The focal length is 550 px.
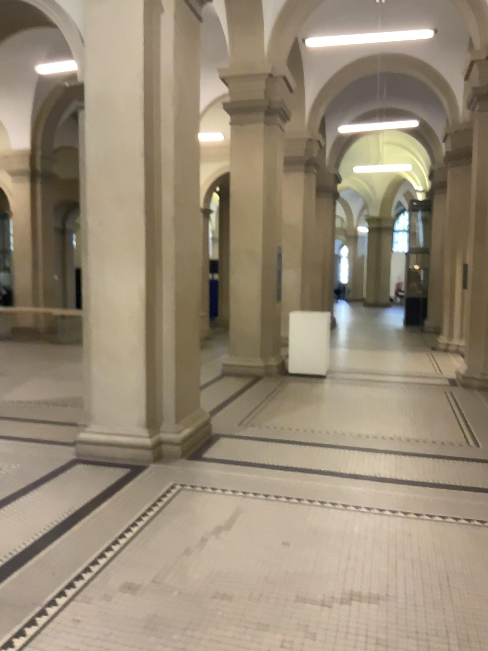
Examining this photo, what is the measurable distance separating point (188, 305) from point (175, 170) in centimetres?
115

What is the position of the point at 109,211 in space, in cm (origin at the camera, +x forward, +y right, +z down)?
(459, -112, -90)

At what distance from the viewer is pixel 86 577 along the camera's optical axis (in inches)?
113

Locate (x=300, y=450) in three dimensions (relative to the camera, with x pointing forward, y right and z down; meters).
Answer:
(4.93, 0.51, 1.18)

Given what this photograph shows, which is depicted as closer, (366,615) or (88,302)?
(366,615)

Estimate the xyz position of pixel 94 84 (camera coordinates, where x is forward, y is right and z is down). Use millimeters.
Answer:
(4570, -1241, -1953)

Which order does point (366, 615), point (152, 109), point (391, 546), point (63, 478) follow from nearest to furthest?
point (366, 615)
point (391, 546)
point (63, 478)
point (152, 109)

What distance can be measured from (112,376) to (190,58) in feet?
9.19

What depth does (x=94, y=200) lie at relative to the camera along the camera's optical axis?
181 inches

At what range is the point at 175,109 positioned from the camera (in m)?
4.61

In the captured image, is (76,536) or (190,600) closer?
(190,600)

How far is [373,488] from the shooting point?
13.5 feet

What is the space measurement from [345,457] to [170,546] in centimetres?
204

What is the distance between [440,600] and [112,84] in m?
4.30

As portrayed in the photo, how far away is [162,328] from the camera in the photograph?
4.72 m

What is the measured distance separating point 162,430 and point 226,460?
2.00ft

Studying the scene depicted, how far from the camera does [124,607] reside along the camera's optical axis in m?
2.62

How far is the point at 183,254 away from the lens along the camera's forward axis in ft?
15.4

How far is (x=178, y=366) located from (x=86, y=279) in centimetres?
109

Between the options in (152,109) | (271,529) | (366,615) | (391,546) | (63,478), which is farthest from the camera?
(152,109)

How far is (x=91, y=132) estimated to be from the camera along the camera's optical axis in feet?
15.0

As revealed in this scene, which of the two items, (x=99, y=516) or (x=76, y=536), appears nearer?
(x=76, y=536)

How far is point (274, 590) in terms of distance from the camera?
2.77 metres
